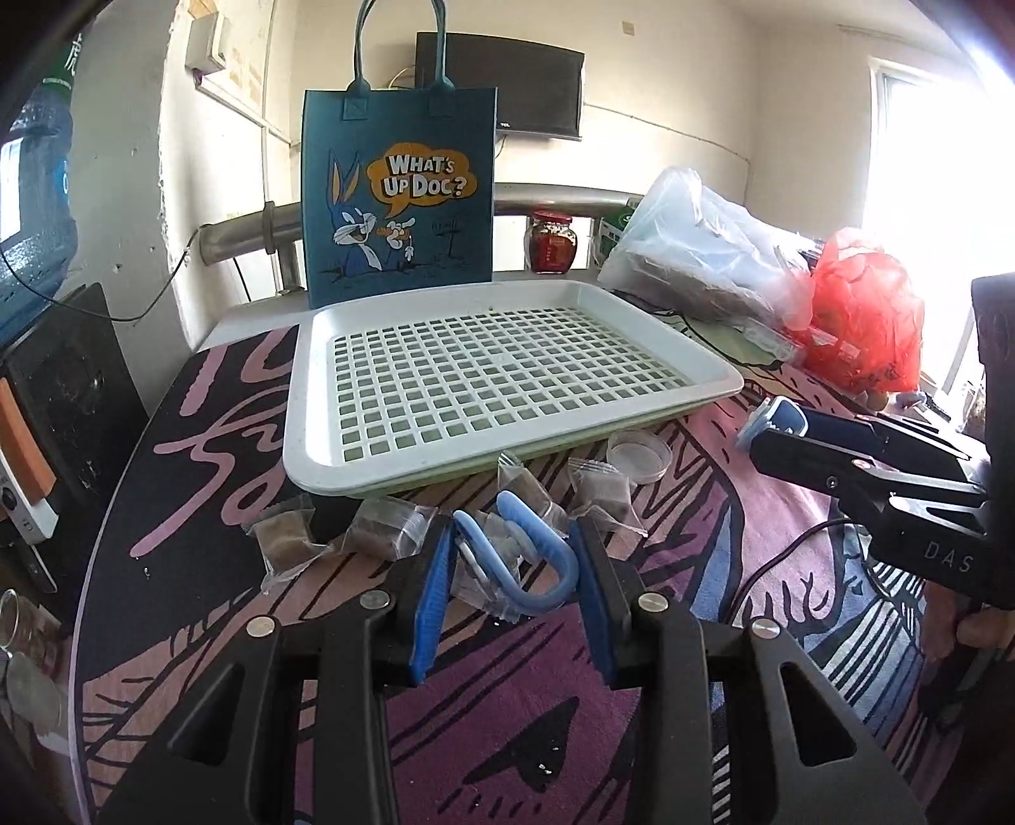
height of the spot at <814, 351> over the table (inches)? 1.0 in
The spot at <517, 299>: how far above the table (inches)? 0.7 in
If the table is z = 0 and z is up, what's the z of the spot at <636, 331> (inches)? 0.7 in
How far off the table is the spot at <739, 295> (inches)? 2.0 in
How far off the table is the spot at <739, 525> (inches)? 0.0 in
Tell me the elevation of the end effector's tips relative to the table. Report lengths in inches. 1.9 in
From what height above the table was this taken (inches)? 6.1 in
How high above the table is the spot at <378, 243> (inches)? 2.6 in
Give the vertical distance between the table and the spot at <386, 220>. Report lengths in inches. 3.8 in
